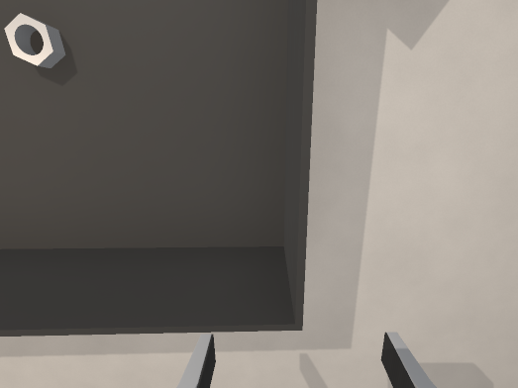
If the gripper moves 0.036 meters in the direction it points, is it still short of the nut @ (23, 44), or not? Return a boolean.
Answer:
true
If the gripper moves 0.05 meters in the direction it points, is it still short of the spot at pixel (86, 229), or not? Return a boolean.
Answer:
true
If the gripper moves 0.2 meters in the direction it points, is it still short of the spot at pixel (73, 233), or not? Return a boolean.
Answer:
false
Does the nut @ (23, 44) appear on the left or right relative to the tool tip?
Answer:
left
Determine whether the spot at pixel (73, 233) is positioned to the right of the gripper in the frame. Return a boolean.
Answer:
false
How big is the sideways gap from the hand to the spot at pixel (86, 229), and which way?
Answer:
12.5 centimeters left
